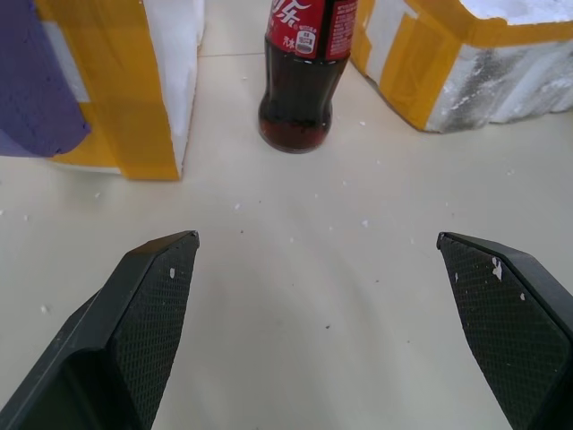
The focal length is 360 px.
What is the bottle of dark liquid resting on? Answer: The pale, flat surface
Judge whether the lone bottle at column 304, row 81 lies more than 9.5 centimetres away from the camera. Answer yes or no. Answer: yes
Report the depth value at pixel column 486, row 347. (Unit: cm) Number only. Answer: 7.9
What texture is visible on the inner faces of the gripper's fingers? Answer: A fine, mesh-like or dotted texture
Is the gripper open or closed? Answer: Open
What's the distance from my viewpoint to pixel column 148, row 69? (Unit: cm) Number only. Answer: 17.1
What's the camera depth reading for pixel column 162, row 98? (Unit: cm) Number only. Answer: 18.6
